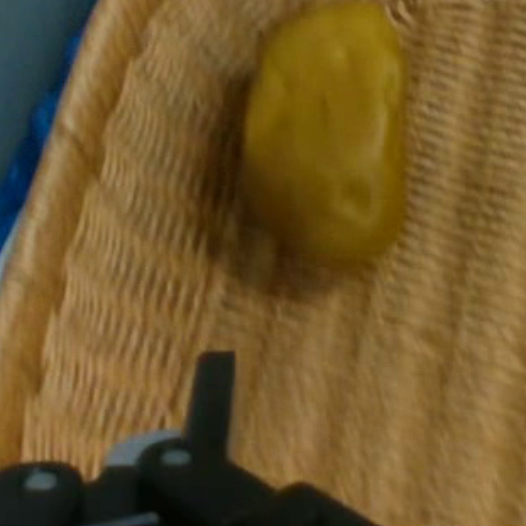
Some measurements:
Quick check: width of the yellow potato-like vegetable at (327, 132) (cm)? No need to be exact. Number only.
5
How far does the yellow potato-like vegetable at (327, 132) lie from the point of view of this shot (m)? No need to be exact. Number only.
0.33
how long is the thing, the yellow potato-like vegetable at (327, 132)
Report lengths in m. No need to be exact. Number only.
0.09
